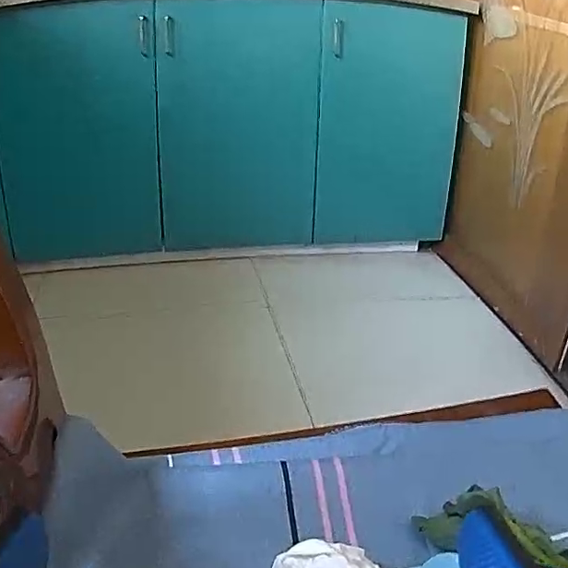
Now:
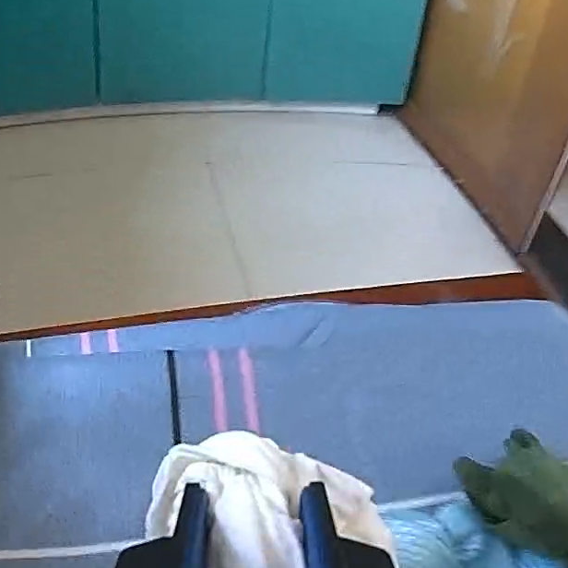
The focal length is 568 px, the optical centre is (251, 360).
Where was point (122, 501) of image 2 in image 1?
[253, 565]
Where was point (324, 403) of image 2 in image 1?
[397, 494]
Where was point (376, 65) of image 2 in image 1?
[414, 204]
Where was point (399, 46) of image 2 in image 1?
[434, 184]
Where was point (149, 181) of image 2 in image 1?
[215, 323]
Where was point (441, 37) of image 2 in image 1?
[471, 173]
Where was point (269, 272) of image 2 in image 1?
[329, 405]
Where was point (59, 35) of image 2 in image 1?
[126, 184]
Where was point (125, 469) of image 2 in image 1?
[253, 544]
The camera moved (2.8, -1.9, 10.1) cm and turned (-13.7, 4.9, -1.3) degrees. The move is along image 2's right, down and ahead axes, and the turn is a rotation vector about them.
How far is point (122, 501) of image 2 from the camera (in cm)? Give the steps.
Match in image 1: (253, 565)
Lens distortion: too large to triangulate
Estimated depth ≈ 23.2 cm
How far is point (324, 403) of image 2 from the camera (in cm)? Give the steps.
Match in image 1: (397, 494)
Lens distortion: too large to triangulate
Estimated depth ≈ 26.7 cm
